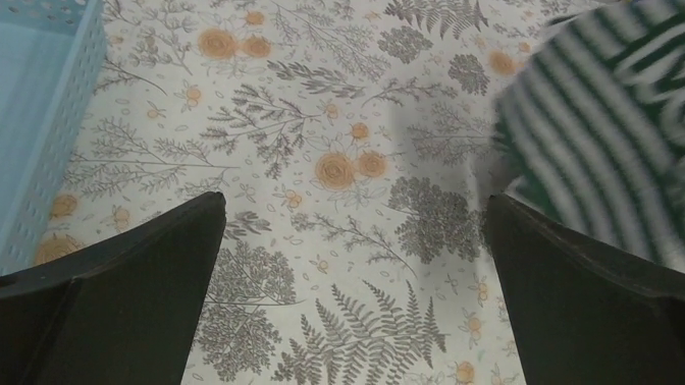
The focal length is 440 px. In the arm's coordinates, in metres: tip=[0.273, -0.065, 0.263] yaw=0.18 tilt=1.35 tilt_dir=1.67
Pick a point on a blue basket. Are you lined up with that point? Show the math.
Blue basket: pixel (16, 36)
Spot straight below the gripper: (264, 297)
Offset right in the picture ≈ -0.243 m
Offset up in the picture ≈ 0.214 m
Picture right, in the arm's axes = (cos(yaw), sin(yaw)) = (cos(0.18), sin(0.18)) = (0.984, 0.179)
Picture up, in the arm's axes = (-sin(yaw), cos(yaw)) = (-0.179, 0.984)
Move = offset right × picture right + offset up × picture up = -0.243 × (0.984, 0.179) + 0.214 × (-0.179, 0.984) = (-0.277, 0.167) m
Target = tip + move = (0.273, -0.065) + (-0.277, 0.167) = (-0.004, 0.102) m
Distance to move = √((-0.277)² + 0.167²) = 0.323 m
Lined up (within 0.02 m)? 0.323 ≥ 0.02, so no
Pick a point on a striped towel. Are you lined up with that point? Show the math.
Striped towel: pixel (644, 110)
Spot straight below the gripper: (264, 297)
Offset right in the picture ≈ 0.204 m
Offset up in the picture ≈ 0.094 m
Picture right, in the arm's axes = (cos(yaw), sin(yaw)) = (cos(0.18), sin(0.18)) = (0.984, 0.179)
Picture up, in the arm's axes = (-sin(yaw), cos(yaw)) = (-0.179, 0.984)
Move = offset right × picture right + offset up × picture up = 0.204 × (0.984, 0.179) + 0.094 × (-0.179, 0.984) = (0.184, 0.129) m
Target = tip + move = (0.273, -0.065) + (0.184, 0.129) = (0.457, 0.064) m
Distance to move = √(0.184² + 0.129²) = 0.225 m
Lined up (within 0.02 m)? 0.225 ≥ 0.02, so no
